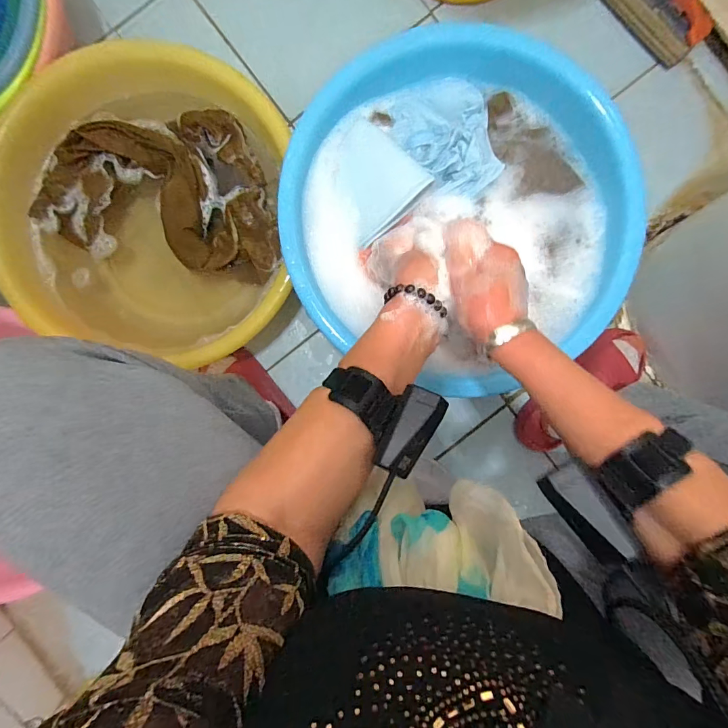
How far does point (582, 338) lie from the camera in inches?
19.83

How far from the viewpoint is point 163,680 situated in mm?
166

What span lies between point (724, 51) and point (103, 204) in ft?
3.286

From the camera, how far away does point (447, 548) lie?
0.831ft

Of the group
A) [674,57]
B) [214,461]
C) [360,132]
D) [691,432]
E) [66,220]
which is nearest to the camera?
[214,461]

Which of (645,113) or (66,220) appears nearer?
(66,220)

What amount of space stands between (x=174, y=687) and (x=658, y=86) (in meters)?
0.986

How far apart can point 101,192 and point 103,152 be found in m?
0.055

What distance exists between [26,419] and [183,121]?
0.516m

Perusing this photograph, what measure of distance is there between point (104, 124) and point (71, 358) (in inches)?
19.11

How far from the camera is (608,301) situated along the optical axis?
508 millimetres

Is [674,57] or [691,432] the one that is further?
[674,57]

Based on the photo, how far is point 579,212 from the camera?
0.527 meters

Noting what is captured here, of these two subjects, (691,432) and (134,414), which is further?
(691,432)

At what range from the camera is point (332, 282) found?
514mm

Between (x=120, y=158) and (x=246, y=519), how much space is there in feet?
1.868

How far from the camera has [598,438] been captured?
0.960ft

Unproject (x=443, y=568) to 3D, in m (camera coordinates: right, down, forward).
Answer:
(0.049, 0.125, 0.248)

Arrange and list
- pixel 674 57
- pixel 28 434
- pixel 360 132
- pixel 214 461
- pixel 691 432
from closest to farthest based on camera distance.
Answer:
1. pixel 28 434
2. pixel 214 461
3. pixel 691 432
4. pixel 360 132
5. pixel 674 57

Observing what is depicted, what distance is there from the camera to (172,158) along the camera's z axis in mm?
547

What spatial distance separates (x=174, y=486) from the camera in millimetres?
269

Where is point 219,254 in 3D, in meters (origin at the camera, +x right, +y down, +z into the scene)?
(-0.207, -0.158, 0.570)

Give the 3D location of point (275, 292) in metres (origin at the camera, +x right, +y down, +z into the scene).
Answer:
(-0.122, -0.100, 0.551)
